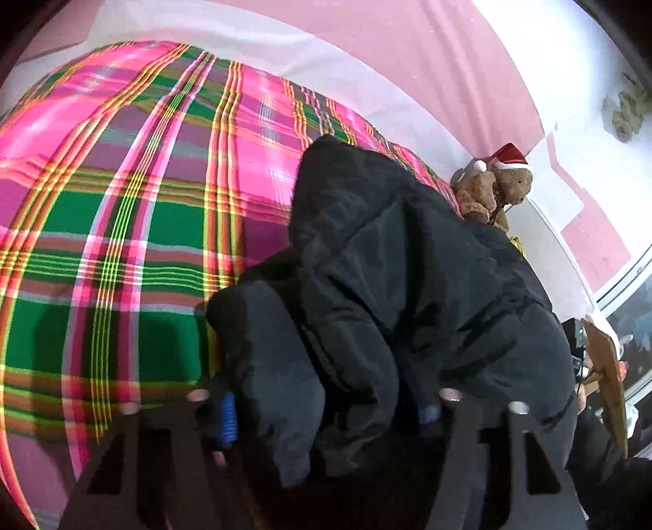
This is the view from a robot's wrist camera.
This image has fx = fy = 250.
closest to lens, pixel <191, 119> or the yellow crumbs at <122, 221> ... not in this picture
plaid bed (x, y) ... <122, 204>
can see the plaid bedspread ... yes
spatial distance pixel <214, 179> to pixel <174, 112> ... 12.4 cm
